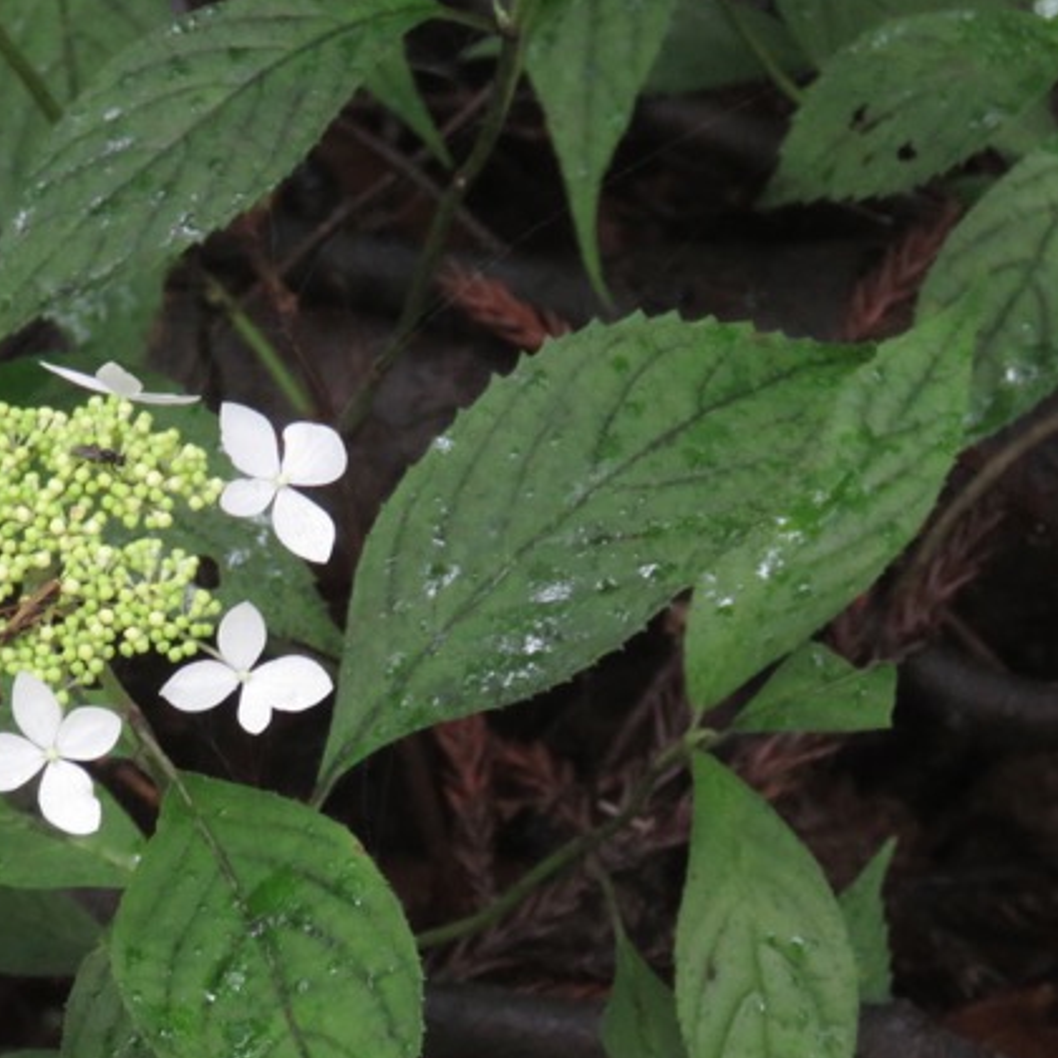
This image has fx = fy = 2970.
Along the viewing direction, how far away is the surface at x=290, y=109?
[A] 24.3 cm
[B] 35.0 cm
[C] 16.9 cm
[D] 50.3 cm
[D]
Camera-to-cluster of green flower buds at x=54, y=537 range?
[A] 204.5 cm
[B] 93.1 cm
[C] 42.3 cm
[C]
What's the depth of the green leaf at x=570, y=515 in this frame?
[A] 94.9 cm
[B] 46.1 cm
[B]
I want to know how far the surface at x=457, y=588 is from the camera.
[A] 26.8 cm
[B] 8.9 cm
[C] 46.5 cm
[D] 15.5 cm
[C]
